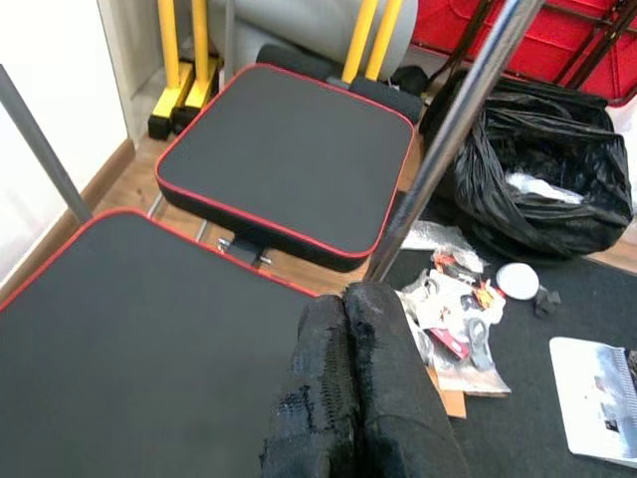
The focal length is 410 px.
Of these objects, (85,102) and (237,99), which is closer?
(237,99)

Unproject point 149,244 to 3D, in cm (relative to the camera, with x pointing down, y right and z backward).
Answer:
(0.8, -17.9, -40.9)

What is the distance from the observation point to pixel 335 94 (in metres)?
0.633

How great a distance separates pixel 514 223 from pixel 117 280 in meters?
0.896

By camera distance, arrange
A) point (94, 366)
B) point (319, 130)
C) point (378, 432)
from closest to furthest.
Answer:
point (378, 432) < point (94, 366) < point (319, 130)

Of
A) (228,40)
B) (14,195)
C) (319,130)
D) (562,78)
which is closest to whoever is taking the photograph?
(319,130)

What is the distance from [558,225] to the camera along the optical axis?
1.032 metres

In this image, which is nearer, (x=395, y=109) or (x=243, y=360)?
(x=243, y=360)

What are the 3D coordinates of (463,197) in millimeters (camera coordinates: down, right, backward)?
(-98, 345, -999)

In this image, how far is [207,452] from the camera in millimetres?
307

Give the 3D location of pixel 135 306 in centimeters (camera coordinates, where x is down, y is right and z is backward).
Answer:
(6.4, -17.4, -36.7)

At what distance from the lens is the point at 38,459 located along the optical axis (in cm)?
28.8

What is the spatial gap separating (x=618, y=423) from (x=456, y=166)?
2.212ft

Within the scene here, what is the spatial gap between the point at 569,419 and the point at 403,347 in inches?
39.92

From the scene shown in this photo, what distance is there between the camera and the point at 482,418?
836 mm

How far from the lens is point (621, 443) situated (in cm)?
84.9

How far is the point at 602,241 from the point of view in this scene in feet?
3.482

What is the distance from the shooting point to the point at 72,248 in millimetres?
391

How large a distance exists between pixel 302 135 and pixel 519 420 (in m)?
0.750

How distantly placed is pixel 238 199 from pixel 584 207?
0.938 meters

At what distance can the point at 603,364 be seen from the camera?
0.960 meters

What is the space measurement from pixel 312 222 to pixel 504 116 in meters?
0.822

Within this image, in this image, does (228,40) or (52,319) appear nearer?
(52,319)
